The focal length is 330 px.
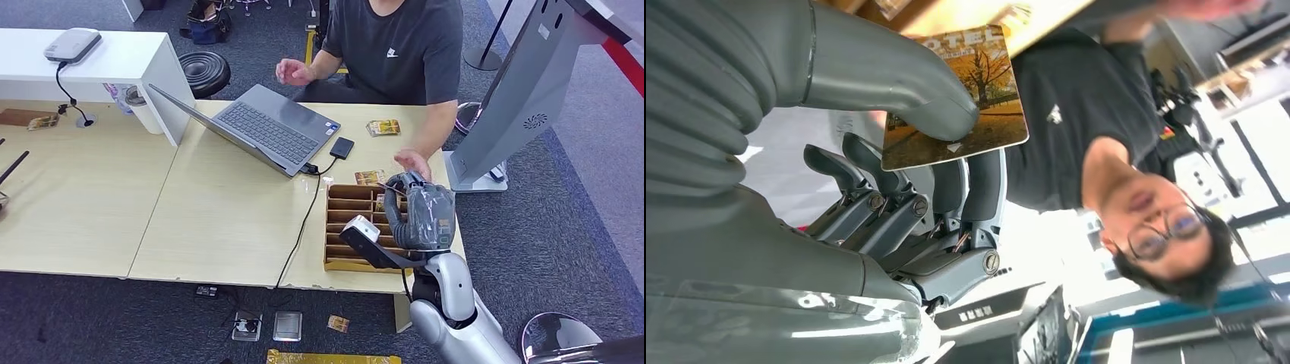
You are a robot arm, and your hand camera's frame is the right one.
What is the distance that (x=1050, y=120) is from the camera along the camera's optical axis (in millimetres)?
649

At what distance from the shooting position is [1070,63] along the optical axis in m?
0.663

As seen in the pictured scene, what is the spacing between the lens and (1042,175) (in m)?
0.649

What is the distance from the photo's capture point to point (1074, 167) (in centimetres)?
65.0

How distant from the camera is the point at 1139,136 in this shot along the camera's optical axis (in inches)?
26.93

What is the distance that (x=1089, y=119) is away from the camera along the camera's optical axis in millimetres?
653

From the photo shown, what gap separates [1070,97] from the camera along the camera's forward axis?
653mm

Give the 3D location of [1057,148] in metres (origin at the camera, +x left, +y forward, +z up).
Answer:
(-0.179, 0.649, 0.076)

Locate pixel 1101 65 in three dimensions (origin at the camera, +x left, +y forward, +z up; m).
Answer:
(-0.279, 0.675, 0.251)

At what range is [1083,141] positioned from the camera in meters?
0.652

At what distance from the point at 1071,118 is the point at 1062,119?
1.7 centimetres

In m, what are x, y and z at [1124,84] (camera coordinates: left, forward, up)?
(-0.330, 0.680, 0.214)

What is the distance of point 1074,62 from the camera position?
2.185 ft
